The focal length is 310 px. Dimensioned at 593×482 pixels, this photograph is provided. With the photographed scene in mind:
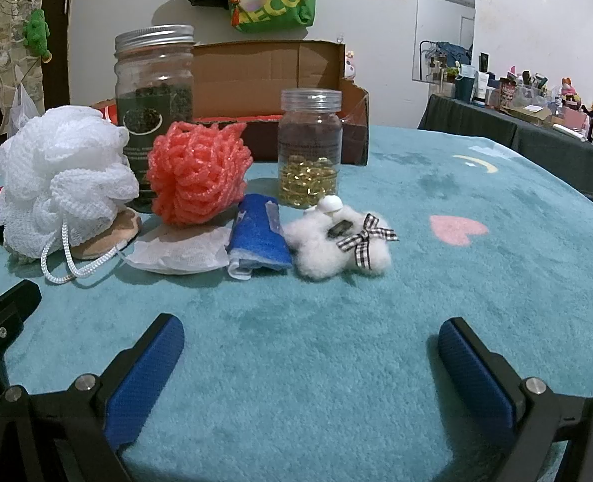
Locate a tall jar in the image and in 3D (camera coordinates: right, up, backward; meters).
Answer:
(156,95), at (-0.089, 0.090, -0.163)

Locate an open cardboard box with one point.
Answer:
[271,80]

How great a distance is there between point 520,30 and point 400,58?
71.0cm

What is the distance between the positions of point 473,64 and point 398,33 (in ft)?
1.284

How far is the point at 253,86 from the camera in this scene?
0.481m

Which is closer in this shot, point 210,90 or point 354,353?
point 354,353

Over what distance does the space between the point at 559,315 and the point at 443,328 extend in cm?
8.0

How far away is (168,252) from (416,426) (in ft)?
0.429

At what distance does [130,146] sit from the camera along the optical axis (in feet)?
0.581

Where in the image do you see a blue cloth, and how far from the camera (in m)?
(258, 238), 0.147 m

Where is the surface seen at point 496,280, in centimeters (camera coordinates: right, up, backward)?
(10.7, -2.2, -13.9)

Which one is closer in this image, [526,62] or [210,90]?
[210,90]

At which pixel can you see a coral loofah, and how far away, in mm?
[196,173], 132 mm

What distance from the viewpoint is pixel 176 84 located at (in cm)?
16.8

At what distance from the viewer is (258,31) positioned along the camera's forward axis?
1011mm

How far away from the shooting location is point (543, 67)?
3.308ft

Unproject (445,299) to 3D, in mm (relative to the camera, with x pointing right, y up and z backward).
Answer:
(69, -28, -128)

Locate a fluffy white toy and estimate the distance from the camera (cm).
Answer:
(336,248), 14.4 cm

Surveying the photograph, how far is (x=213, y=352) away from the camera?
0.343 ft

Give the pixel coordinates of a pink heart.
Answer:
(459, 229)

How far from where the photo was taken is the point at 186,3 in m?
0.993

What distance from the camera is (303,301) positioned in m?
0.130

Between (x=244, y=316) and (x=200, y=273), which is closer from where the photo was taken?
(x=244, y=316)
